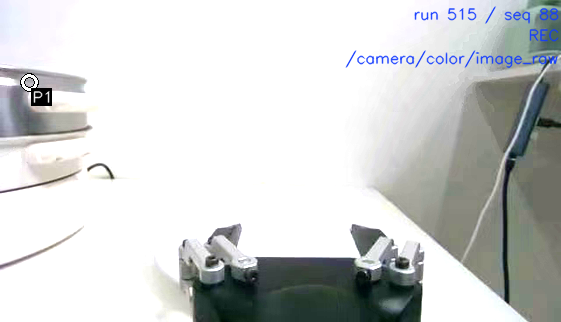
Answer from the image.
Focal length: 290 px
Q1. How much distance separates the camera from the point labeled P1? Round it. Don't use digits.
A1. thirteen inches

